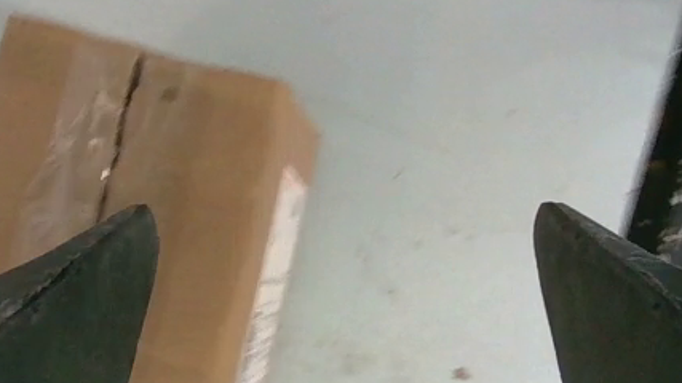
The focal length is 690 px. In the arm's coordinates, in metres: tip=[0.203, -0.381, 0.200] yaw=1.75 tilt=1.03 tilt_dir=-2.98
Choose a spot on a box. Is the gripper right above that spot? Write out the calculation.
Box: pixel (122, 125)
Going straight down, the gripper lands at: (337, 228)
Gap right in the picture ≈ -0.069 m
Gap up in the picture ≈ 0.032 m
Picture right, in the arm's axes = (cos(yaw), sin(yaw)) = (cos(1.75), sin(1.75)) = (-0.178, 0.984)
Picture up, in the arm's axes = (-sin(yaw), cos(yaw)) = (-0.984, -0.178)
Move = gap right × picture right + gap up × picture up = -0.069 × (-0.178, 0.984) + 0.032 × (-0.984, -0.178) = (-0.019, -0.074) m
Target = tip + move = (0.203, -0.381) + (-0.019, -0.074) = (0.184, -0.455) m
Distance to move = √((-0.019)² + (-0.074)²) = 0.076 m
Lined up (within 0.02 m)? 0.076 ≥ 0.02, so no
